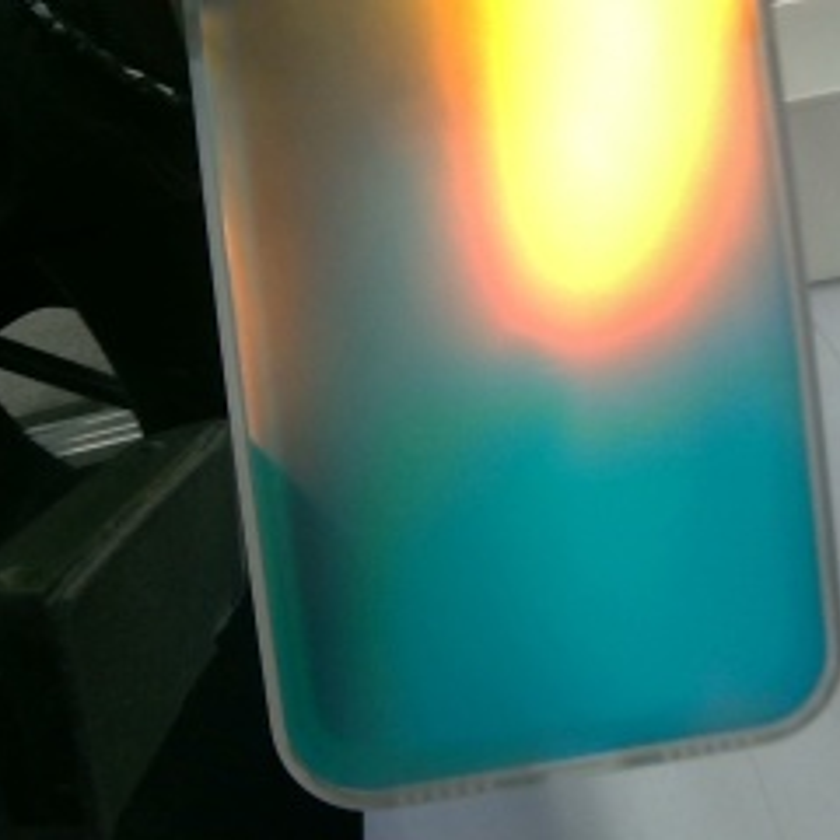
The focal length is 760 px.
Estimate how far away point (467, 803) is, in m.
0.212
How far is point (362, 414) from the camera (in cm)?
8.2
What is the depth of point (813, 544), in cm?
8.5
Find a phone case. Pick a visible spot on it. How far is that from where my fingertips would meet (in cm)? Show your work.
Where the fingertips would meet: at (555, 463), depth ≈ 11.2 cm
Phone case: at (516, 323), depth ≈ 8.3 cm
Forward = object depth - fingertip depth = 8.3 - 11.2 = -2.9 cm
Right of the fingertips ≈ -0.7 cm
Down from the fingertips ≈ -1.7 cm
Distance = √(forward² + right² + down²) = √((-2.9)² + (-0.7)² + (-1.7)²) = 3.4 cm
